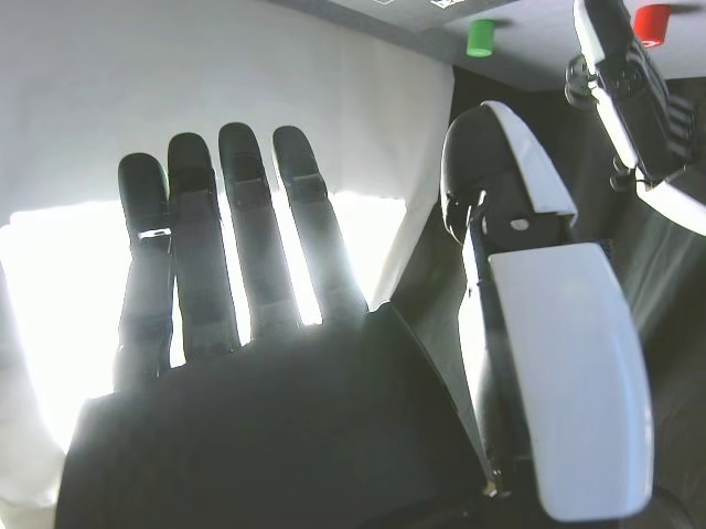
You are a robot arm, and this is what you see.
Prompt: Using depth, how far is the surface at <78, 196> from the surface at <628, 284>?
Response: Approximately 95.8 centimetres.

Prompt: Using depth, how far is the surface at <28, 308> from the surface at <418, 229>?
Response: Approximately 62.6 centimetres.

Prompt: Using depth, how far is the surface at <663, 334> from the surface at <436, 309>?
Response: Approximately 47.0 centimetres.

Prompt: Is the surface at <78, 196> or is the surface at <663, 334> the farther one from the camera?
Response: It's the surface at <663, 334>.

